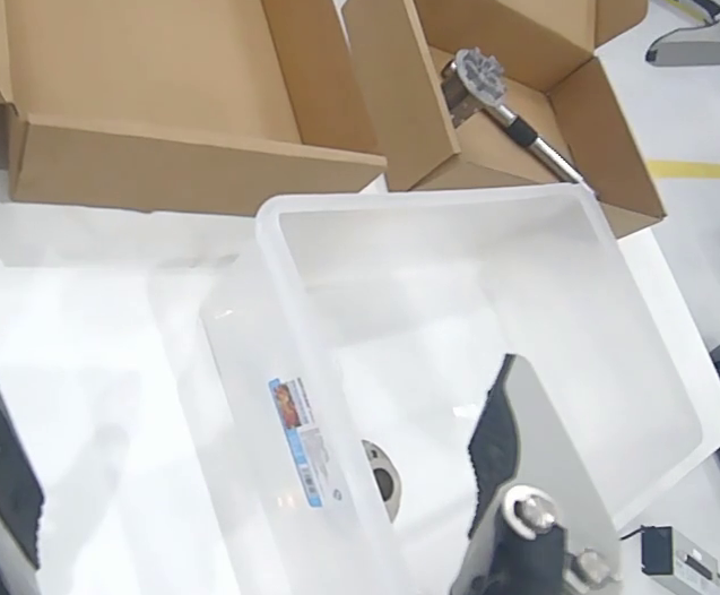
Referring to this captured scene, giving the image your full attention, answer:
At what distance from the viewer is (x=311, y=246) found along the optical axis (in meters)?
0.294

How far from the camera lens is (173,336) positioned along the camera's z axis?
283mm

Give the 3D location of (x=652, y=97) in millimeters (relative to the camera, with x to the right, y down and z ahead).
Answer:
(1168, -807, 2530)

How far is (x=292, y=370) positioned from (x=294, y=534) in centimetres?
9.0

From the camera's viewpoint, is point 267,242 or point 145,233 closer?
point 267,242

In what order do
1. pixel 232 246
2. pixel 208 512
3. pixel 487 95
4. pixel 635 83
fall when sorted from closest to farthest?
pixel 208 512, pixel 232 246, pixel 487 95, pixel 635 83

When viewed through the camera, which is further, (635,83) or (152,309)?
(635,83)

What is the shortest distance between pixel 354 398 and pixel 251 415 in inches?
3.83

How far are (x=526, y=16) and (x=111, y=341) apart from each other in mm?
531

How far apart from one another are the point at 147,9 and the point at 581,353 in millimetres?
410

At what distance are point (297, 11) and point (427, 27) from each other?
7.87 inches

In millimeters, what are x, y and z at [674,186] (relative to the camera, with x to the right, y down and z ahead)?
(1175, -418, 2377)

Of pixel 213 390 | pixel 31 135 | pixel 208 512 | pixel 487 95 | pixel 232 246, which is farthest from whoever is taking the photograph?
pixel 487 95

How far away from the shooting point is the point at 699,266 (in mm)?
2278

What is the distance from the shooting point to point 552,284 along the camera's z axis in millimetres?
473

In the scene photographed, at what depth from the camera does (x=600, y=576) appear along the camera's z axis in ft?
0.281

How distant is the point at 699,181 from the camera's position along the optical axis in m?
2.544

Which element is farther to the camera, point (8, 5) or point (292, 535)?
point (8, 5)

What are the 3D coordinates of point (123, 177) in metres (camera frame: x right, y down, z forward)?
(-0.120, -0.064, 0.265)

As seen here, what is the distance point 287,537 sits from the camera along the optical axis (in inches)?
10.38

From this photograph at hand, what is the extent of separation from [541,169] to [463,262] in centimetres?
20.8

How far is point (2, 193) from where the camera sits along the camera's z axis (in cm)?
24.6

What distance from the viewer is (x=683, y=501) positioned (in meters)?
1.899
